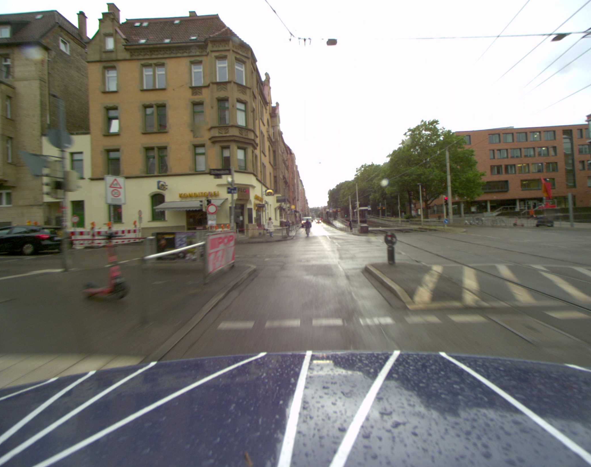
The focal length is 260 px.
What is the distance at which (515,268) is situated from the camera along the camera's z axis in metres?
7.98

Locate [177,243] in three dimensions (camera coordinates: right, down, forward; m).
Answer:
(-3.42, 0.29, 7.84)

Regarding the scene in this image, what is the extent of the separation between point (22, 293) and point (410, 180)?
41.9m

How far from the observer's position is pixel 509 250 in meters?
11.8

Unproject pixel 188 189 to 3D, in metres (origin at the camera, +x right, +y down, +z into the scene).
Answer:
(-8.28, -3.45, 20.70)

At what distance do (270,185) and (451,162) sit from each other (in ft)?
93.2

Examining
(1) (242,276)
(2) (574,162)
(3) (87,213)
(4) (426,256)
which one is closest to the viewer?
(1) (242,276)

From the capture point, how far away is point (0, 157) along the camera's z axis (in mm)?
20806

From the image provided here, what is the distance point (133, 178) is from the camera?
21.0 m

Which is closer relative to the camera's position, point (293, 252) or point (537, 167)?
point (293, 252)

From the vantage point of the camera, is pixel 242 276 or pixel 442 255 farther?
pixel 442 255

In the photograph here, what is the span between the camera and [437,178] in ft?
127

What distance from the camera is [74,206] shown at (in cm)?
2194

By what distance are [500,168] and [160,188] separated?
7490 cm

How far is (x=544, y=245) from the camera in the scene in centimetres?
1278

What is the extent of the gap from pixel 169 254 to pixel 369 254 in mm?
8956

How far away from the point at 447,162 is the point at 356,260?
3432 centimetres

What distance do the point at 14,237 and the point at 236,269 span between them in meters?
12.4

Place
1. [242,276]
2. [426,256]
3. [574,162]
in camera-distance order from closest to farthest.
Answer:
[242,276] < [426,256] < [574,162]

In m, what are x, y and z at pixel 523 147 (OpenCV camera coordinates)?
(46.54, -17.47, 49.44)

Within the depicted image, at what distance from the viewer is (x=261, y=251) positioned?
14.3 meters

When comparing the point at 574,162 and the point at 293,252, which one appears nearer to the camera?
the point at 293,252

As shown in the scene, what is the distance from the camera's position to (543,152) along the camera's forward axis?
49.5 meters
